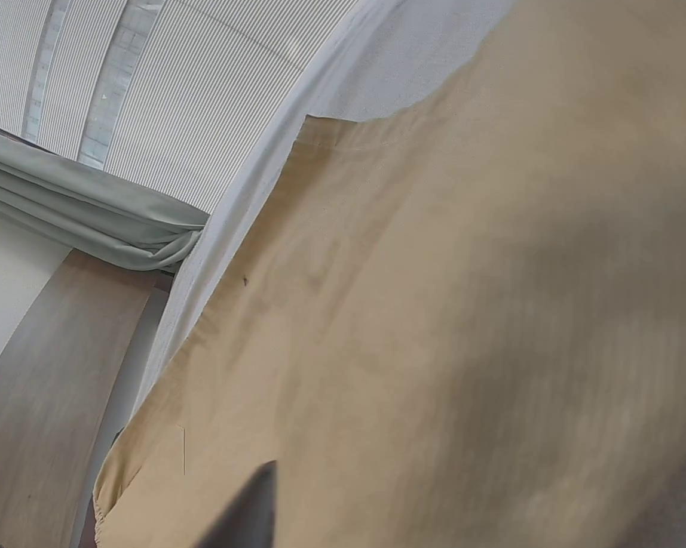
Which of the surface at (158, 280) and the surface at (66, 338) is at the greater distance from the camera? The surface at (158, 280)
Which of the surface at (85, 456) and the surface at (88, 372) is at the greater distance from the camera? The surface at (88, 372)
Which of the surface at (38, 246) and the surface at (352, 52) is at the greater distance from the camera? The surface at (38, 246)
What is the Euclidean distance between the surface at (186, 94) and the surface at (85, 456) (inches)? 47.5 inches
